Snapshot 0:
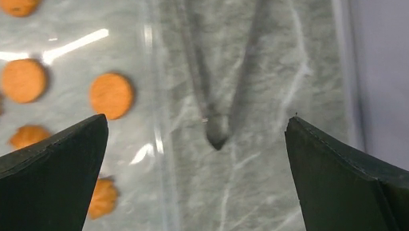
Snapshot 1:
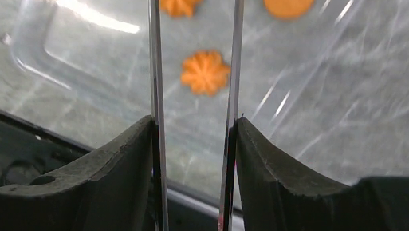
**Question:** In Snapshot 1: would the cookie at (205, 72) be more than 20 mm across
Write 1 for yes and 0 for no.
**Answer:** 1

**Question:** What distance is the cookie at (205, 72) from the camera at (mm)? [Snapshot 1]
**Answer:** approx. 275 mm

